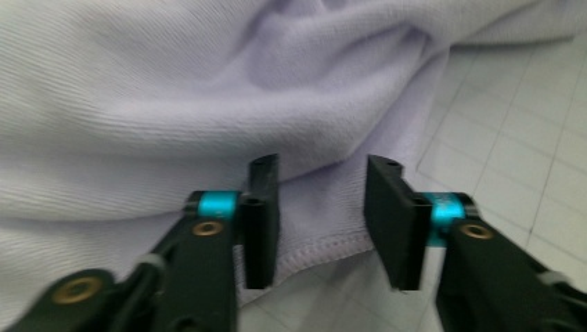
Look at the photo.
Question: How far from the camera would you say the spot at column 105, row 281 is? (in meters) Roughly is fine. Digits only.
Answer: 0.06

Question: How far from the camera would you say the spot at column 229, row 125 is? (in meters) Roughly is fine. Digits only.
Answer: 0.09

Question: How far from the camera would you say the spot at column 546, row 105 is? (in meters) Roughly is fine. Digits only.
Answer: 0.14

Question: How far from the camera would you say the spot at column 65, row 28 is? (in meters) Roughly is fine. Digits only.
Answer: 0.08

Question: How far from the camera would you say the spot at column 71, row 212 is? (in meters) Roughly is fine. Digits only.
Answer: 0.09

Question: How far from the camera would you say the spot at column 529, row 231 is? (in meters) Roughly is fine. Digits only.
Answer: 0.12

